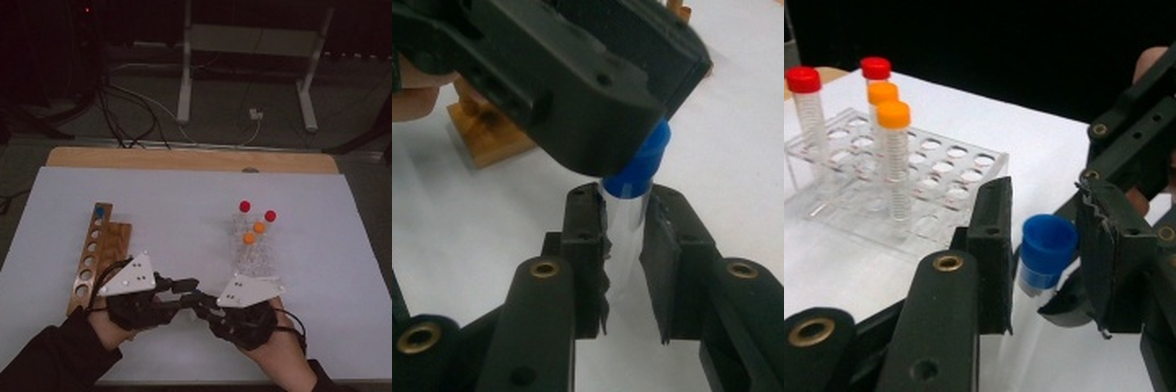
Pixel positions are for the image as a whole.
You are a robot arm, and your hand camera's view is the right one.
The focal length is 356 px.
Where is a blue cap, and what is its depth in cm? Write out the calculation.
Pixel: (1047, 242)
Edges: (1045, 290), (1050, 214)
Apparent size = sqrt((1050 - 1045)^2 + (290 - 214)^2) = 76 px
True size ≈ 2.5 cm
Distance from the camera = focal length * true size / apparent size = 356 * 2.5 / 76 = 11.7 cm
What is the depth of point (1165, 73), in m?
0.143
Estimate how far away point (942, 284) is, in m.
0.062
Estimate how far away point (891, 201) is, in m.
0.263
